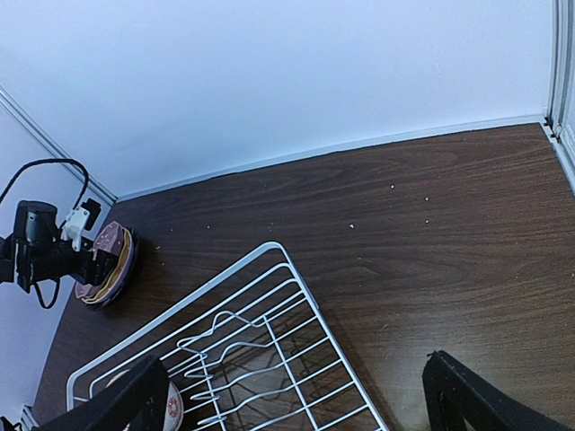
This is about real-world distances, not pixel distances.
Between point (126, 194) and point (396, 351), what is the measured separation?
885 millimetres

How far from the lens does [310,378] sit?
1.049 feet

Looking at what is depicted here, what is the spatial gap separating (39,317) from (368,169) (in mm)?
897

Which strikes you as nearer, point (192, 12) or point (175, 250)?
point (192, 12)

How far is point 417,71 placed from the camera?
404mm

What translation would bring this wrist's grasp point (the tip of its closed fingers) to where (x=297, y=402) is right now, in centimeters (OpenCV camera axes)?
(0.5, 16.5, 21.5)

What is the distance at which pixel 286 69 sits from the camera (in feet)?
1.49

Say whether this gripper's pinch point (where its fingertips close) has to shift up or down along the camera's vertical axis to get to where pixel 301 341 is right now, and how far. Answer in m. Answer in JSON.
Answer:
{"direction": "down", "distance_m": 0.104}

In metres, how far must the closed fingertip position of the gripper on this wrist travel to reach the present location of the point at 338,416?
0.26

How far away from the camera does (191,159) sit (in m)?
0.68

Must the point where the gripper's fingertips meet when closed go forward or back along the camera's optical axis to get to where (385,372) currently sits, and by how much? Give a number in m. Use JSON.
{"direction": "forward", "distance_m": 0.197}

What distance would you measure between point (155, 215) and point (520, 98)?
792 mm

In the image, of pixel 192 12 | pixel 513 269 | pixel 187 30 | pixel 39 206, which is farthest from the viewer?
pixel 187 30

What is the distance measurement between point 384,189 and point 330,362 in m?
0.25

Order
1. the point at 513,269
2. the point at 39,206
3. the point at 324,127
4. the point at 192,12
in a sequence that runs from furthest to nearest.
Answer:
the point at 324,127
the point at 192,12
the point at 39,206
the point at 513,269

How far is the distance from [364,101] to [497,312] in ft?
1.22

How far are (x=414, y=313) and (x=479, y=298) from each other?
0.254ft

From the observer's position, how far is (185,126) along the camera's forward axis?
59.4cm

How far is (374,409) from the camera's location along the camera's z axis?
253 millimetres

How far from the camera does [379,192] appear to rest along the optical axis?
1.438 feet

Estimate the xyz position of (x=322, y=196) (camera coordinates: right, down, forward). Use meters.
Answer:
(0.048, -0.028, 0.485)

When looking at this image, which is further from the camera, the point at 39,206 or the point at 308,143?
the point at 308,143

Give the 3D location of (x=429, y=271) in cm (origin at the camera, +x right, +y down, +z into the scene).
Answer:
(16.4, 7.0, 33.6)

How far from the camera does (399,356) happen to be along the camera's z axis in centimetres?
29.3

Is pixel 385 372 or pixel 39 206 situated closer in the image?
pixel 385 372

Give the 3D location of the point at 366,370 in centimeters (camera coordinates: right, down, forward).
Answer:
(8.2, 17.3, 30.0)

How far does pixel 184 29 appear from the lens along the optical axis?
41.5cm
